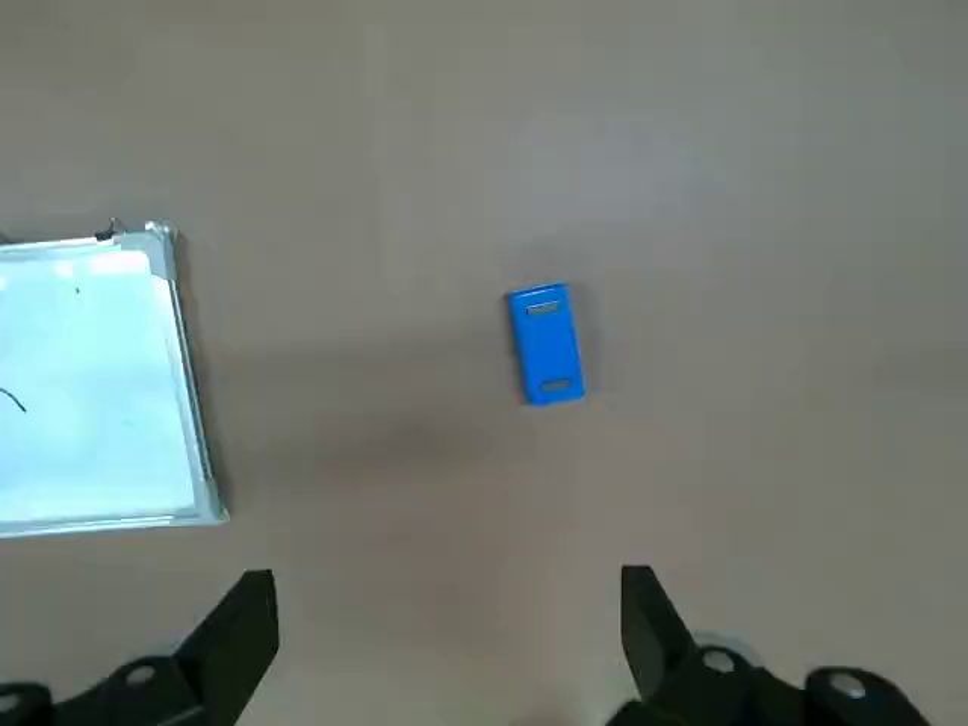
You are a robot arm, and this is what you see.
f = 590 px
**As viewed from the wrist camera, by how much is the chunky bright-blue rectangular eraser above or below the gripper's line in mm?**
51 mm up.

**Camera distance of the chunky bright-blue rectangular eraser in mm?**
Roughly 534 mm.

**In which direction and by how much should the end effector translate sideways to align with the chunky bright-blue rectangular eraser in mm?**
That's 58 mm to the right.

